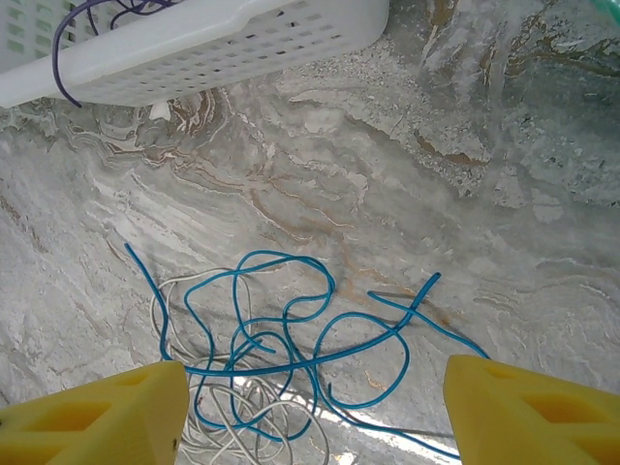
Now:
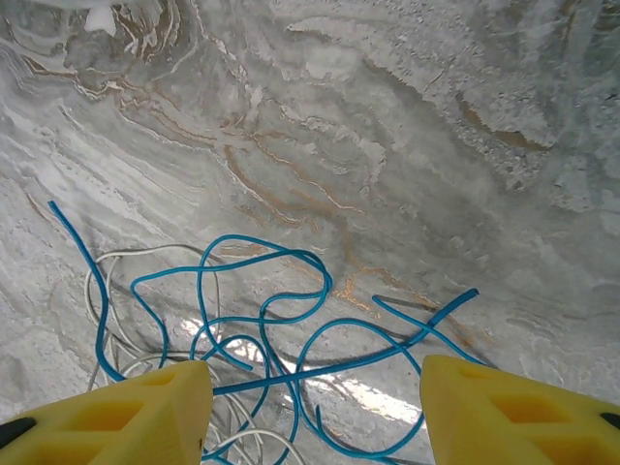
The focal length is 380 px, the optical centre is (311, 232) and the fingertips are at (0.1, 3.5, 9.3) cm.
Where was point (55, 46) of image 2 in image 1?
[129, 133]
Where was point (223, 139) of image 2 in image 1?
[248, 184]
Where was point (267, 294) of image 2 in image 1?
[288, 299]
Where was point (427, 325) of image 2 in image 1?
[410, 308]
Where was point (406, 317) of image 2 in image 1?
[394, 304]
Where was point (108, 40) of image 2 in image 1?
[165, 124]
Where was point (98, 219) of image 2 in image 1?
[159, 255]
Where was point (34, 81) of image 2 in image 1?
[114, 159]
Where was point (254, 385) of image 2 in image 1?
[280, 369]
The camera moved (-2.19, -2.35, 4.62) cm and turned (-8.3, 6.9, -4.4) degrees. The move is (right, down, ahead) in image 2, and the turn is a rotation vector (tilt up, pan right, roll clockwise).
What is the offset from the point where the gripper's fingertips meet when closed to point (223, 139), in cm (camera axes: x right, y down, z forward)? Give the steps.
Match in image 1: (248, 184)
Lens distortion: small
With the camera's turn undone = (248, 184) rotated by (8.3, -6.9, 4.4) degrees = (203, 118)
Disparity in y = 118 − 139 = -21 px
Pixels from centre = 118 − 232 = -114 px
Depth = (focal length × move down − pixels from centre × move ahead) ÷ disparity = (380 × (-2.35) − (-114) × 4.62) ÷ (-21) = (-893 − (-526.68)) ÷ (-21) = -366.32 ÷ (-21) = 17.4 cm
Right of the camera = (x − centre x) × depth ÷ focal length = (223 − 311) × 17.4 ÷ 380 = -4.0 cm
Down from the camera = (y − centre y) × depth ÷ focal length = (139 − 232) × 17.4 ÷ 380 = -4.3 cm
Offset = (right, down, depth) − fingertips = (-4.0, -4.3, 17.4) − (0.1, 3.5, 9.3) = (-4.1, -7.8, 8.1) cm
Between the fingers? no
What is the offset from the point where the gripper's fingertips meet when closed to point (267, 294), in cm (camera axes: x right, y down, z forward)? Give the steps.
Match in image 1: (288, 299)
Lens distortion: small
With the camera's turn undone = (288, 299) rotated by (8.3, -6.9, 4.4) degrees = (239, 240)
Disparity in y = 240 − 294 = -54 px
Pixels from centre = 240 − 232 = 8 px
Depth = (focal length × move down − pixels from centre × move ahead) ÷ disparity = (380 × (-2.35) − 8 × 4.62) ÷ (-54) = (-893 − 36.96) ÷ (-54) = -929.96 ÷ (-54) = 17.2 cm
Right of the camera = (x − centre x) × depth ÷ focal length = (267 − 311) × 17.2 ÷ 380 = -2.0 cm
Down from the camera = (y − centre y) × depth ÷ focal length = (294 − 232) × 17.2 ÷ 380 = 2.8 cm
Offset = (right, down, depth) − fingertips = (-2.0, 2.8, 17.2) − (0.1, 3.5, 9.3) = (-2.1, -0.7, 7.9) cm
Between the fingers? no
